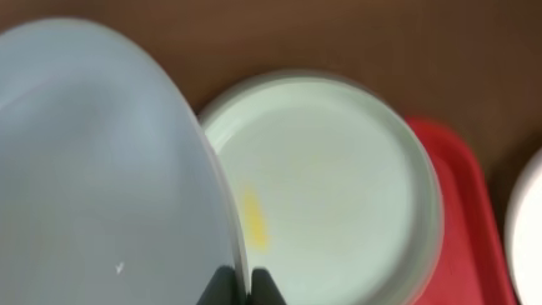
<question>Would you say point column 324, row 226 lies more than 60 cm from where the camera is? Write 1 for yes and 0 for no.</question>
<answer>0</answer>
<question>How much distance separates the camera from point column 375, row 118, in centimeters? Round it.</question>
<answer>31 cm or so.</answer>
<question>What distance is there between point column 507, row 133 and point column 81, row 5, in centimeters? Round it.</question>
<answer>Close to 41 cm.</answer>
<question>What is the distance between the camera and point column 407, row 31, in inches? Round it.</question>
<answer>I'd say 14 in.</answer>
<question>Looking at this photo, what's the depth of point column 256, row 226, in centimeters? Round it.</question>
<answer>Looks like 31 cm.</answer>
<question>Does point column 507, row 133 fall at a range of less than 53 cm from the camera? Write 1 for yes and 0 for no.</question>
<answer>1</answer>
